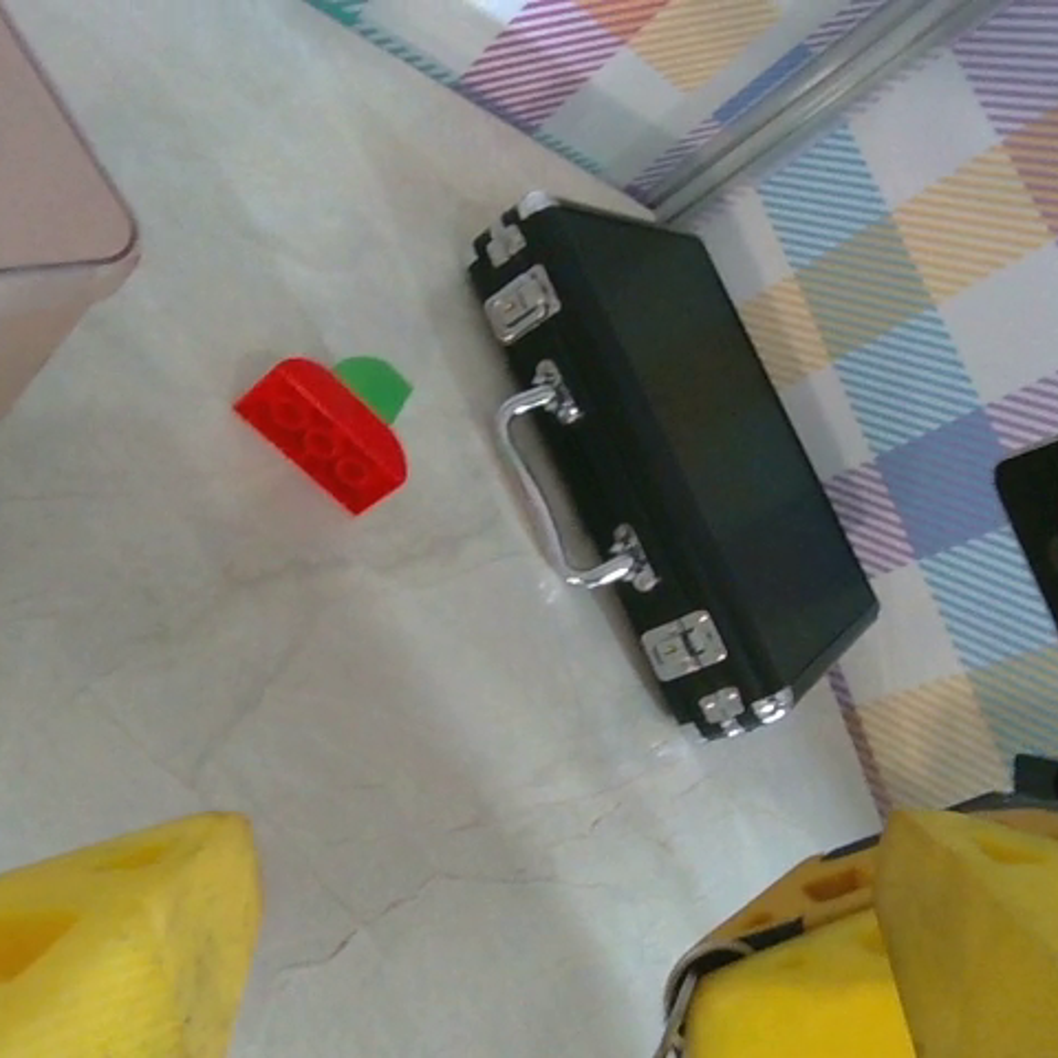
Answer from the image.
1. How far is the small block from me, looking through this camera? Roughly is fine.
approximately 13 inches
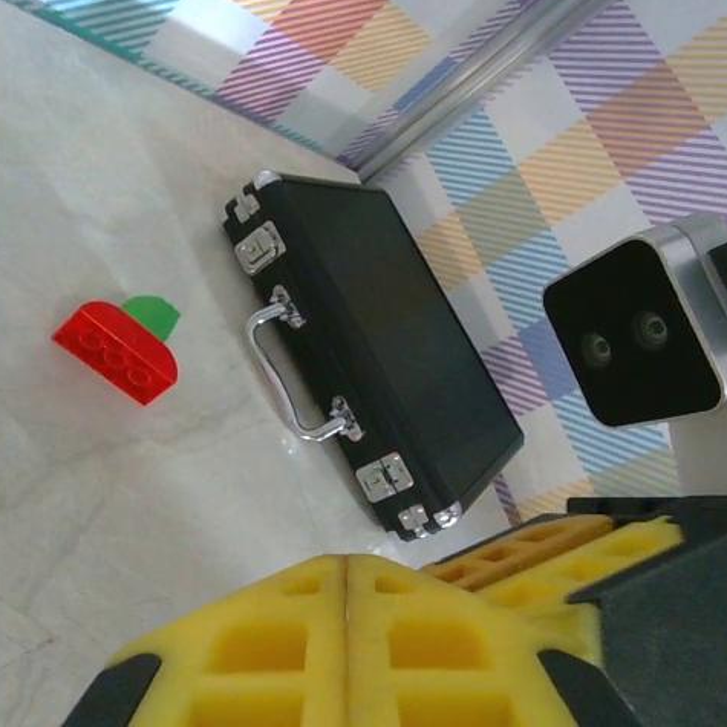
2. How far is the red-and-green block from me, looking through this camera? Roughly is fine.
approximately 13 inches
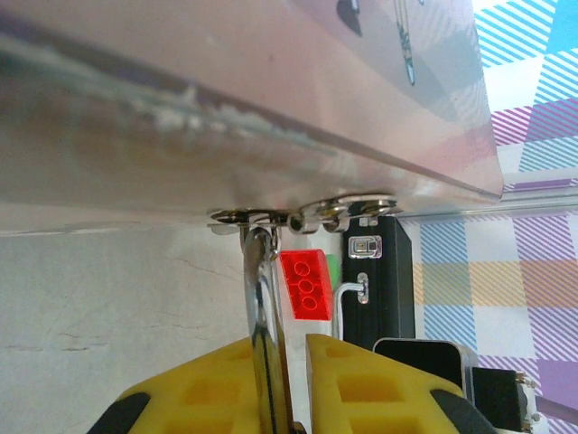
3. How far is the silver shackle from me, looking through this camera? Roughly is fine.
approximately 3 inches
